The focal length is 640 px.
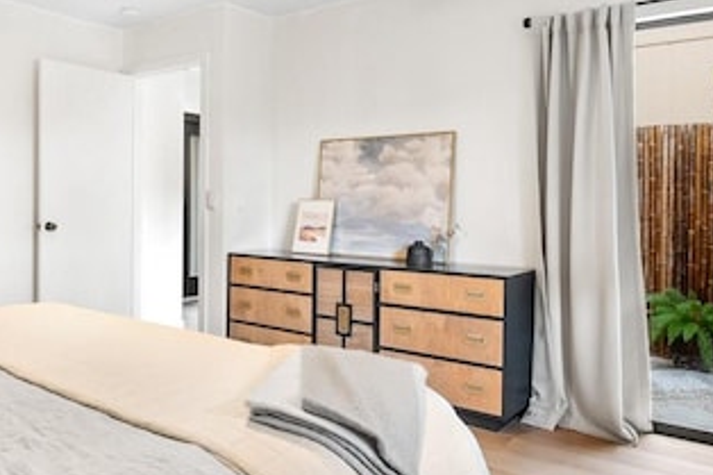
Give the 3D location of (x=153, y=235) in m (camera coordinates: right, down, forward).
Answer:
(-1.66, -0.02, 5.04)

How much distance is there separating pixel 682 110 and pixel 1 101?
4510 millimetres

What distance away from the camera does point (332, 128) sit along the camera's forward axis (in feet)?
14.3

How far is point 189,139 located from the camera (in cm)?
645

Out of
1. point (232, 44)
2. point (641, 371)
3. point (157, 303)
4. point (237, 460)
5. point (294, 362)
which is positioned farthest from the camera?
point (157, 303)

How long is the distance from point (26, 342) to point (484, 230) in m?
2.61

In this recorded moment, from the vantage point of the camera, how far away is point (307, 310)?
3864 millimetres

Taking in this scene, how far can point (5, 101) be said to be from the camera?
3.82 m

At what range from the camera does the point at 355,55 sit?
13.9 ft

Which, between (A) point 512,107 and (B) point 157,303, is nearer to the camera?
(A) point 512,107

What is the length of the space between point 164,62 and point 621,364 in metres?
3.36

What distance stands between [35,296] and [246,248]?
146 cm

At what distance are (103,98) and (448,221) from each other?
2.54 meters

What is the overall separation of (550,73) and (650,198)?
1764mm

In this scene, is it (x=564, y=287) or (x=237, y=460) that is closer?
(x=237, y=460)

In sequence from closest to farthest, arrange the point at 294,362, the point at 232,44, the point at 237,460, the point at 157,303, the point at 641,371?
the point at 237,460
the point at 294,362
the point at 641,371
the point at 232,44
the point at 157,303

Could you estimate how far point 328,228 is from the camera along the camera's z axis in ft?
14.1

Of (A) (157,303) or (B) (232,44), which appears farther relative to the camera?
(A) (157,303)

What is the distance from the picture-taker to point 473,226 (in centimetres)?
390

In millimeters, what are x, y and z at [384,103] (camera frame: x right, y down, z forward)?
(155, -860, 4136)

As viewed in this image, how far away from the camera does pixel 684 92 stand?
4.67 meters

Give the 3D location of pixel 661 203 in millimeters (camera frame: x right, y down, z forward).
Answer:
(2032, -256, 4823)

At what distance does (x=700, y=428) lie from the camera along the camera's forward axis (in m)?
3.66
